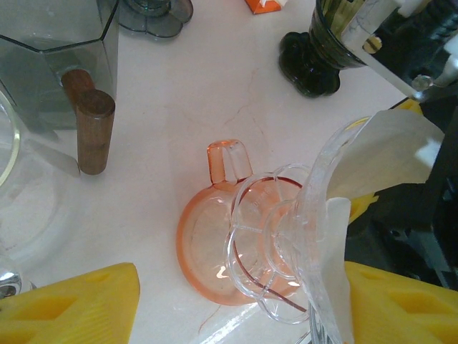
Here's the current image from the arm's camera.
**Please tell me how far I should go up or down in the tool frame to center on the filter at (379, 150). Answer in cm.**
3 up

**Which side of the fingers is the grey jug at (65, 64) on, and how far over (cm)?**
9 left

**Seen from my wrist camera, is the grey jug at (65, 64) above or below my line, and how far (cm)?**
6 up

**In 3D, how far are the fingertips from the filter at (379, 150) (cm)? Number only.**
8

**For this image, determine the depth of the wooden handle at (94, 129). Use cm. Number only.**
16

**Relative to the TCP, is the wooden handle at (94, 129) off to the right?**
No

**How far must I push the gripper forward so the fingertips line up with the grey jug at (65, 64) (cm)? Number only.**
10

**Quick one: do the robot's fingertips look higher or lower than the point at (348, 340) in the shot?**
Higher

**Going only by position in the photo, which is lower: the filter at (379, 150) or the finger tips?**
The finger tips

